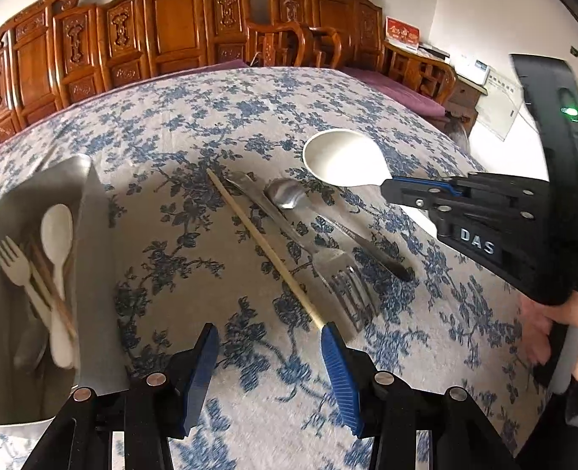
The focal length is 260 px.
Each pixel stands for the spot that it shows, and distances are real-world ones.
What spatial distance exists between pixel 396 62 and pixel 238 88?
1269 mm

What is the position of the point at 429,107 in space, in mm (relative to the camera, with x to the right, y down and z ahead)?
(610, -568, 914)

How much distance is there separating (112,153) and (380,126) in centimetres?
38.9

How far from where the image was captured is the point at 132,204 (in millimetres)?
204

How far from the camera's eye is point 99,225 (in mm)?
156

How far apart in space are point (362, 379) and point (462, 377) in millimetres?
126

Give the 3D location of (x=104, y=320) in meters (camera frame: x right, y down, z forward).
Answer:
(-0.103, 0.046, 0.113)

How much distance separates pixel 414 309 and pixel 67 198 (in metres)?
0.314

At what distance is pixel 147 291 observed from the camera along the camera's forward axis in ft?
0.499

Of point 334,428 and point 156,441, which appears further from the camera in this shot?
point 334,428

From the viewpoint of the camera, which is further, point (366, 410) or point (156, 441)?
point (366, 410)

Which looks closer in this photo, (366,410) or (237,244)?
(366,410)

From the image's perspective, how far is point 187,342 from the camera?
13.5 cm

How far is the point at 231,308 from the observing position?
15.4cm

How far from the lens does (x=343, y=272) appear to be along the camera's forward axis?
0.528 feet

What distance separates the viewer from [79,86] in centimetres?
74.1

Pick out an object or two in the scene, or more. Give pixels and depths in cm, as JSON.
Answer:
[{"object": "tray", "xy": [95, 246], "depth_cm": 13.6}]

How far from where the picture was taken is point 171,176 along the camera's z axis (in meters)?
0.234
